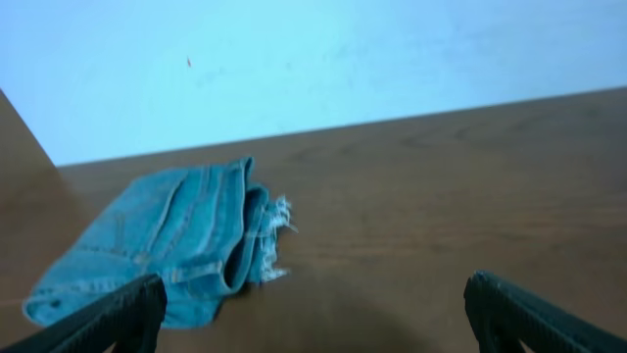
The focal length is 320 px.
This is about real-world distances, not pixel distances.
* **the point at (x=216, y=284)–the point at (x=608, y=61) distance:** 78.8 centimeters.
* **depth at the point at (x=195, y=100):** 60.0 centimeters.
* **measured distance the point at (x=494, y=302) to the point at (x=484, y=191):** 39.3 centimeters.
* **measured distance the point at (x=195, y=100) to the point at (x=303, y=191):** 29.3 centimeters.
